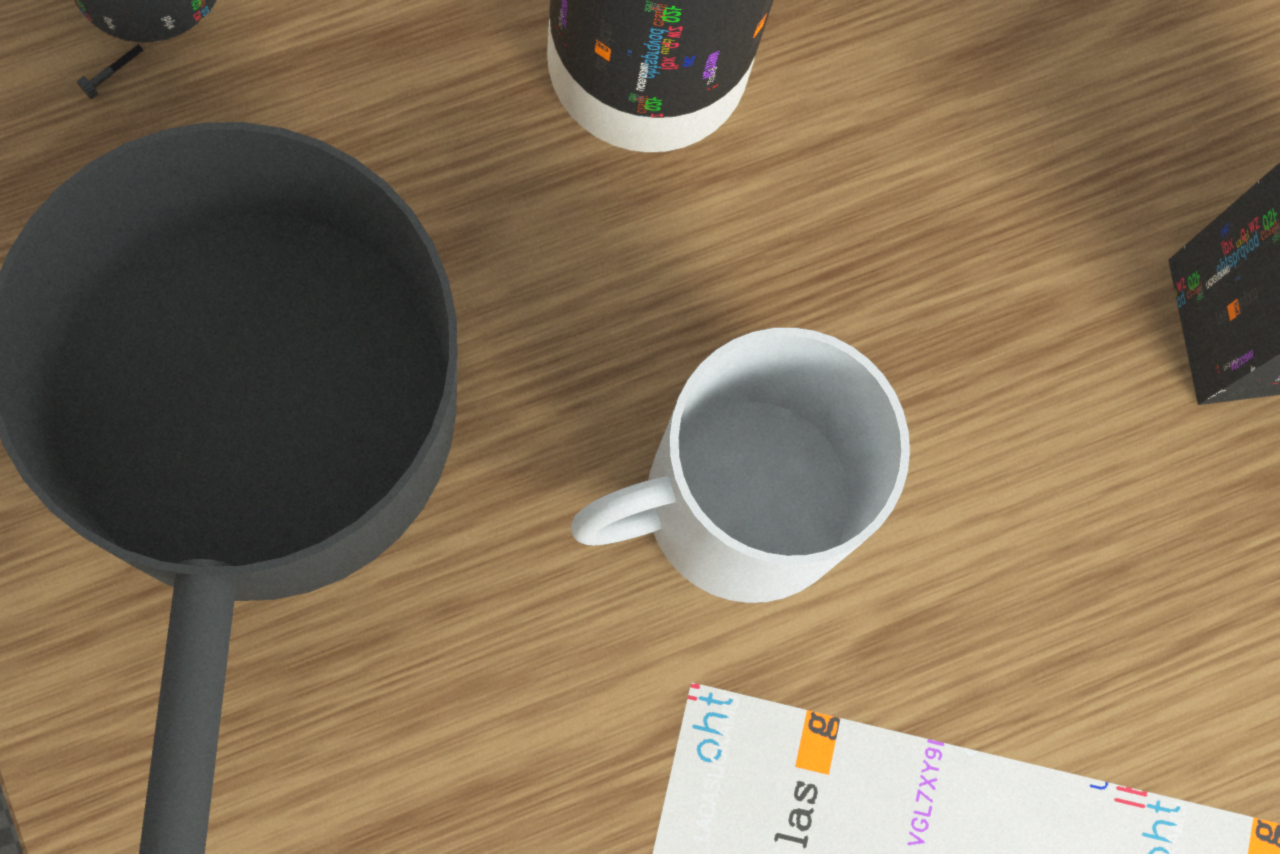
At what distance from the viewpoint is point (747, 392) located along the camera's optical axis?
783 mm

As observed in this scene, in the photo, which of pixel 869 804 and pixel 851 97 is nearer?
pixel 869 804

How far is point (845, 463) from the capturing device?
79.1 cm

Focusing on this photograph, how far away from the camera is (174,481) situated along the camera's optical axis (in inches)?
30.57

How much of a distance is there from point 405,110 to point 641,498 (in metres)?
0.228

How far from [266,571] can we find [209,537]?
0.095m

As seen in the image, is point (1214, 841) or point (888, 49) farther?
point (888, 49)

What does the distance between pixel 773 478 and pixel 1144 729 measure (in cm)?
18.3

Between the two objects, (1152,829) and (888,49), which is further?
(888,49)

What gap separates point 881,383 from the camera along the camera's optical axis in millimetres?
695

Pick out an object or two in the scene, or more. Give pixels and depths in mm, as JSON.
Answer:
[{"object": "pot", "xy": [225, 391], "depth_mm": 786}, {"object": "bolt", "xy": [107, 72], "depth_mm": 808}]

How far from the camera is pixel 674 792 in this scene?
0.768 metres

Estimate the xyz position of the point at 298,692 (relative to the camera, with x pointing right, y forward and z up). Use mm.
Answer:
(-136, 766, -106)

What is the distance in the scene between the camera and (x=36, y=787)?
751 millimetres

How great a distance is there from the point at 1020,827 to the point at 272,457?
1.107ft

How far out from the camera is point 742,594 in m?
0.766

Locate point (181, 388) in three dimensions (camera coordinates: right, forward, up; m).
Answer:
(-0.187, 0.785, 0.016)

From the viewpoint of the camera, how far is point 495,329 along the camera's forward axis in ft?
2.636
